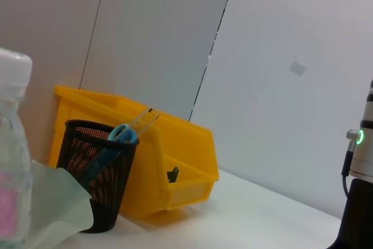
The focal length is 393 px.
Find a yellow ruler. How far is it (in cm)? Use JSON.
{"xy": [145, 118], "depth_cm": 43.7}
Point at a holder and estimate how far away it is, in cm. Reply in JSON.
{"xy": [98, 174], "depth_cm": 41.4}
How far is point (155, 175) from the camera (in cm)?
46.5
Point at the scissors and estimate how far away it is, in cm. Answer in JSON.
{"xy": [122, 134], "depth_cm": 43.5}
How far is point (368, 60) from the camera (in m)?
0.783
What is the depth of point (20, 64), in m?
0.164
